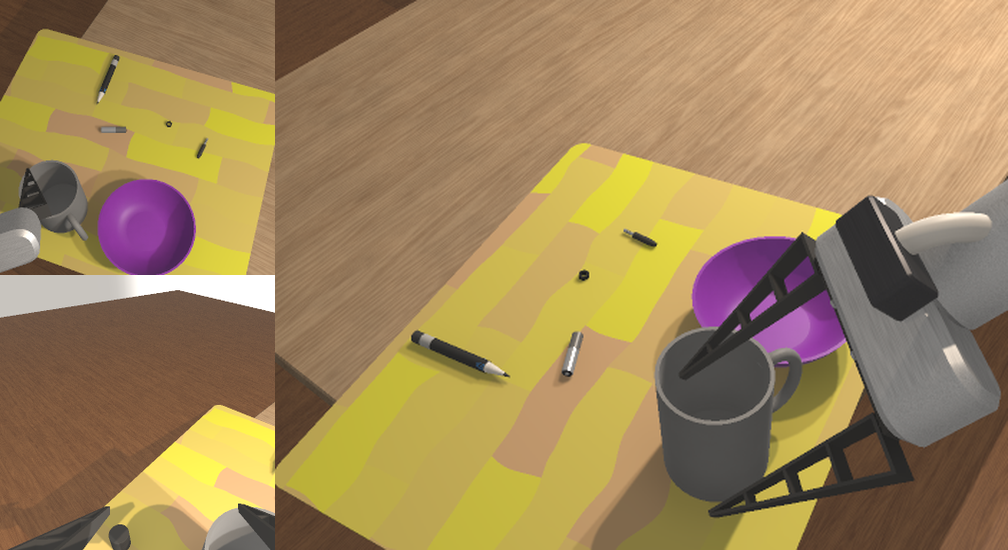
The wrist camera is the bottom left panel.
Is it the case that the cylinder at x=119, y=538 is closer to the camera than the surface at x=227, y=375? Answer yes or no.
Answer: Yes.
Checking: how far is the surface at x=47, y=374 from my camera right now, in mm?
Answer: 2378 millimetres.
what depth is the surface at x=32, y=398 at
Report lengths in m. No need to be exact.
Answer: 2.03 metres.
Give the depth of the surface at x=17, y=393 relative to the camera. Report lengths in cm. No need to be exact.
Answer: 212 centimetres.
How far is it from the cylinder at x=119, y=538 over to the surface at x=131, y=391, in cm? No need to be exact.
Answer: 186 centimetres.
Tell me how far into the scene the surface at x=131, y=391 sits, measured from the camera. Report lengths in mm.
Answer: 2074 millimetres.
